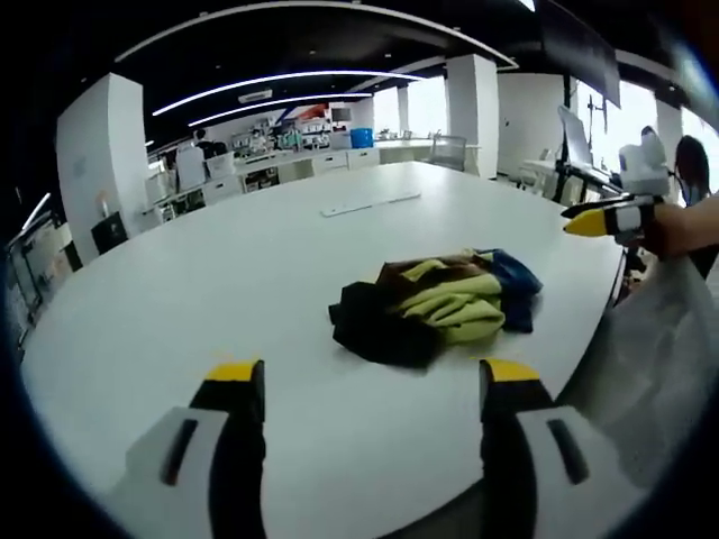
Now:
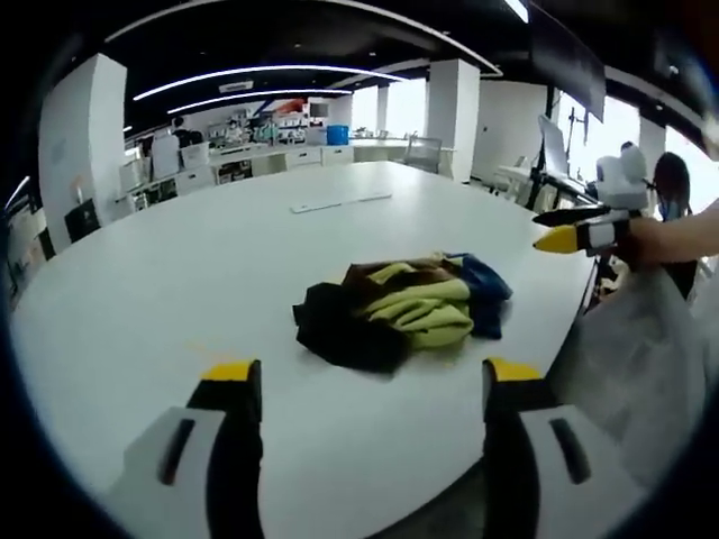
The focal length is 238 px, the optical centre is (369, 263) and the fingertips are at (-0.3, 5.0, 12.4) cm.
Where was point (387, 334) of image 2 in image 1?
[420, 330]
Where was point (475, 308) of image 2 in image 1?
[507, 302]
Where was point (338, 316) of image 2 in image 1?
[373, 314]
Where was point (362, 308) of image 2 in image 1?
[396, 305]
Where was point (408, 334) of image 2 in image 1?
[441, 329]
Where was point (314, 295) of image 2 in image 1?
[348, 295]
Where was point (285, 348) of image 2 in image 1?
[322, 347]
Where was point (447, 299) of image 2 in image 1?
[479, 294]
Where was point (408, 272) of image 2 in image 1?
[440, 268]
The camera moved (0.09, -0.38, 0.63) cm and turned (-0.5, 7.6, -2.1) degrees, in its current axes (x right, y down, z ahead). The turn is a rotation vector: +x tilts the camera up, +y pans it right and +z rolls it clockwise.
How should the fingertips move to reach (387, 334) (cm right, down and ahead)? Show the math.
Same point in image 1: (420, 330)
Lens distortion: small
Corrected for the turn = (420, 330) rotated by (0.5, -7.6, 2.1) degrees = (385, 328)
Parallax in y = 328 − 334 = -6 px, too small to triangulate
Estimated depth ≈ 22.8 cm
Right of the camera ≈ 1.7 cm
Down from the camera ≈ 7.0 cm
From the fingertips = (right, down, depth) − fingertips = (1.7, 7.0, 22.8) − (-0.3, 5.0, 12.4) = (2.0, 2.0, 10.4) cm
Between the fingers? no
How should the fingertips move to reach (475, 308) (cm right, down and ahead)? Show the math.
Same point in image 1: (507, 302)
Lens distortion: too large to triangulate
Estimated depth ≈ 26.1 cm
Right of the camera ≈ 12.7 cm
Down from the camera ≈ 5.4 cm
From the fingertips = (right, down, depth) − fingertips = (12.7, 5.4, 26.1) − (-0.3, 5.0, 12.4) = (13.0, 0.4, 13.7) cm
Between the fingers? no
